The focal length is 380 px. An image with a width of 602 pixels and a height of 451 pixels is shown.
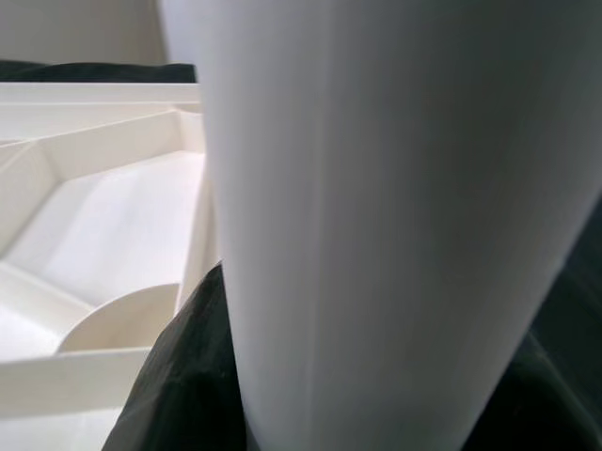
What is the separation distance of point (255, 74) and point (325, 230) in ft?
0.063

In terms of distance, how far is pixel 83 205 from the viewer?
248 mm

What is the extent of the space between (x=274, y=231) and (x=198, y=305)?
26mm

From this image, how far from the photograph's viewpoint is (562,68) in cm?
3.7

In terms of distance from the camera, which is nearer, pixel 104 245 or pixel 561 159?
pixel 561 159

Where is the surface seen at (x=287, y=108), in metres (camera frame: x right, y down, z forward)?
(-0.001, -0.012, 0.040)

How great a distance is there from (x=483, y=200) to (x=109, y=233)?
223 mm

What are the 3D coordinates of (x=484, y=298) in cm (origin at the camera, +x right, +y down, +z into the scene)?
(2.5, 1.0, 5.1)

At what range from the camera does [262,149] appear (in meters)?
0.044

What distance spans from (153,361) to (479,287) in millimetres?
50

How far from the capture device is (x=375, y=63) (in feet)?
0.118

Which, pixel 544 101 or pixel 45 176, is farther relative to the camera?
pixel 45 176

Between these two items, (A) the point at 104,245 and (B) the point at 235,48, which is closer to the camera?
(B) the point at 235,48

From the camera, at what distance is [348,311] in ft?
0.166

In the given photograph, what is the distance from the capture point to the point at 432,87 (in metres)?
0.037

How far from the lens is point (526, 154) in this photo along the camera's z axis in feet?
0.135

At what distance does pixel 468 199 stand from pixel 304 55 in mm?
24

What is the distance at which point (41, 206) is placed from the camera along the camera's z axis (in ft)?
0.816

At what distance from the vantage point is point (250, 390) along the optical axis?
58mm

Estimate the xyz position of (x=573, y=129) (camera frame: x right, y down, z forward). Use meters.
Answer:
(0.030, -0.010, 0.041)
